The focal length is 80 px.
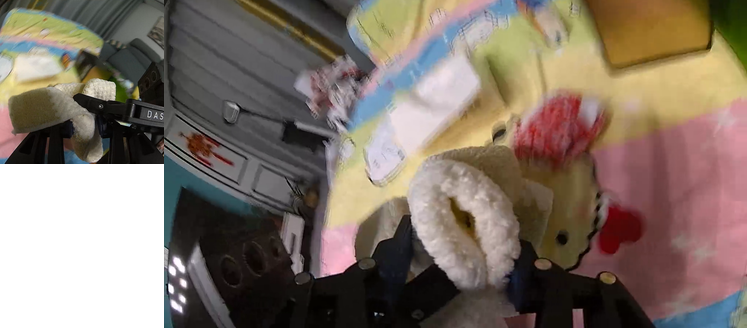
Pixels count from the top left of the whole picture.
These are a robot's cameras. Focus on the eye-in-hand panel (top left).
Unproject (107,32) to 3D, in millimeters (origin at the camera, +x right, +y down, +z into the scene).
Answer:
(468, -953, 1194)

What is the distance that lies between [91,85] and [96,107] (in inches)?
1.55

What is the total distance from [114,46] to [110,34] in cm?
44.0

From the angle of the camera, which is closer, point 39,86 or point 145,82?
point 145,82

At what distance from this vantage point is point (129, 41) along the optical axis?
3.614 ft

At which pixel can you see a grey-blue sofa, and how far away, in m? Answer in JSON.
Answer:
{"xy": [127, 60], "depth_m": 0.824}

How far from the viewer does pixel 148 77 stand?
92mm

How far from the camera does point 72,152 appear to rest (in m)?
0.111

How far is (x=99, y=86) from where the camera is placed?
0.370 feet

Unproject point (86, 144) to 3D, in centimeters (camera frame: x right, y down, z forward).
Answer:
(0.4, 6.9, 6.6)

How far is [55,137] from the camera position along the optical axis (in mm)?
51

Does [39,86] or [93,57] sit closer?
[39,86]

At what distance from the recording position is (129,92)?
30.6 centimetres

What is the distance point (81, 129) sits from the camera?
7.1cm

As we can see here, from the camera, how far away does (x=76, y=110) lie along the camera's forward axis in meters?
0.082

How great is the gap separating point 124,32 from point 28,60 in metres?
1.687

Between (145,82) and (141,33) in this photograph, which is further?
(141,33)

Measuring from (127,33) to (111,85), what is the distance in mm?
1607
